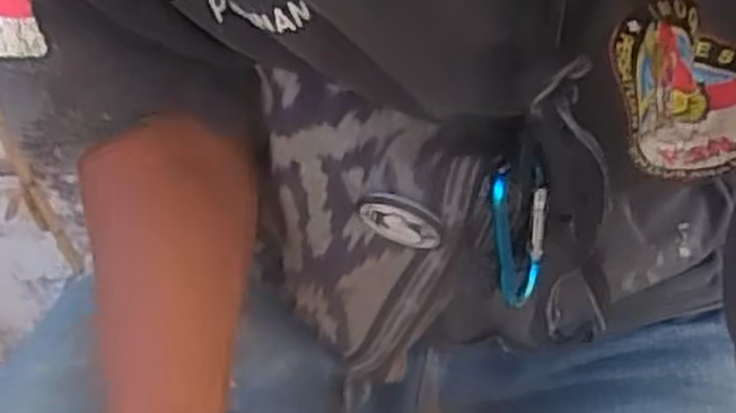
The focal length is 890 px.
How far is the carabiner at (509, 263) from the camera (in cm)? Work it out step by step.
Edges: (511, 165), (511, 306)
Physical span: about 6.2 cm
Span in pixels = 306 - 165 = 141 px
Distance = focal length * physical span / span in pixels = 890 * 6.2 / 141 = 39.1 cm
